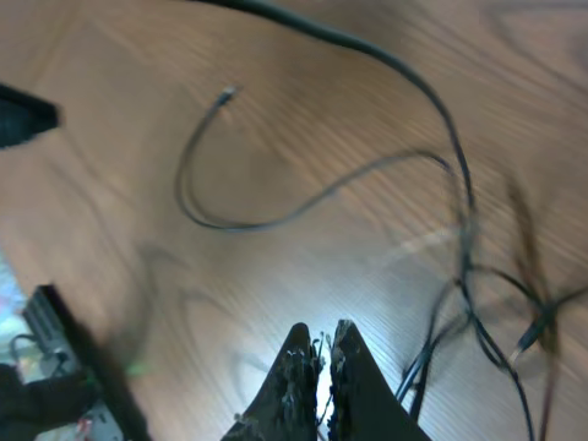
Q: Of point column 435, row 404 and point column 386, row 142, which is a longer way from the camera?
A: point column 386, row 142
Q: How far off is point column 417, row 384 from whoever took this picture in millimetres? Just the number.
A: 365
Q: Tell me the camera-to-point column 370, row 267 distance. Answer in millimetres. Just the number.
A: 405
